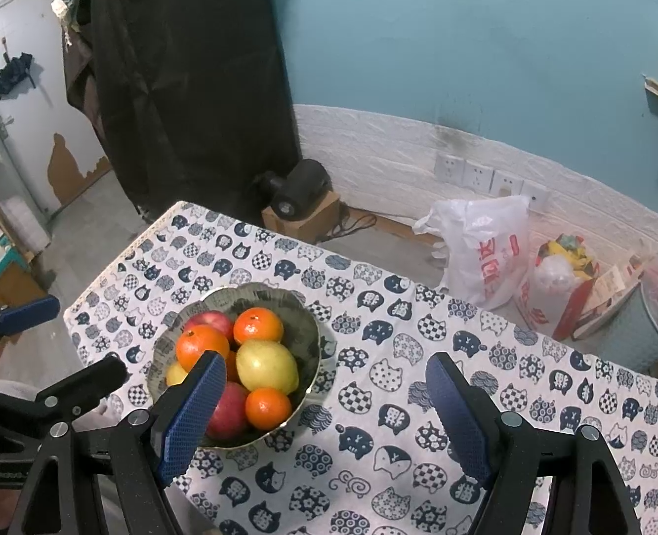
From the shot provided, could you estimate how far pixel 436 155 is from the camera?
792 millimetres

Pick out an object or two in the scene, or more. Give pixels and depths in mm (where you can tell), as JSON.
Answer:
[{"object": "white plastic bag", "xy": [483, 250], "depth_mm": 702}, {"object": "green patterned bowl", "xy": [308, 326], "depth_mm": 393}, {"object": "blue bin", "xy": [651, 326]}, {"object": "black heater", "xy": [300, 190], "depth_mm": 965}, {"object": "table", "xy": [562, 393], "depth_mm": 293}]

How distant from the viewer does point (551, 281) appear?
55.6 cm

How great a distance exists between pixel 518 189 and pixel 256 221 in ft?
2.743

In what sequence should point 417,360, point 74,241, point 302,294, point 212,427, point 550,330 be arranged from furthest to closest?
point 74,241
point 550,330
point 302,294
point 417,360
point 212,427

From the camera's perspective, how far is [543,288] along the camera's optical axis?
57.7cm

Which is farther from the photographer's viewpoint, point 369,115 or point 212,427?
point 369,115

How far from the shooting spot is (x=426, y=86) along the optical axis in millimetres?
668

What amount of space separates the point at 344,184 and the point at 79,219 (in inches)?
73.51

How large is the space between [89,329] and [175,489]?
0.365 meters

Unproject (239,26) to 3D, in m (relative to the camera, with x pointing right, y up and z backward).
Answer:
(-0.244, 0.668, -0.621)

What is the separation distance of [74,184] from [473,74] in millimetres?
2729

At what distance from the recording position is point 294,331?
0.421 meters

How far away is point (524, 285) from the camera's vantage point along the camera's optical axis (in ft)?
2.309

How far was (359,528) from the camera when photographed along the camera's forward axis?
234mm

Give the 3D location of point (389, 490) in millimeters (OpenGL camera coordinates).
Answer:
(67, -244, -264)

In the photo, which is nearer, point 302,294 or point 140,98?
point 302,294

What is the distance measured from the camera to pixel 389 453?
0.292 meters
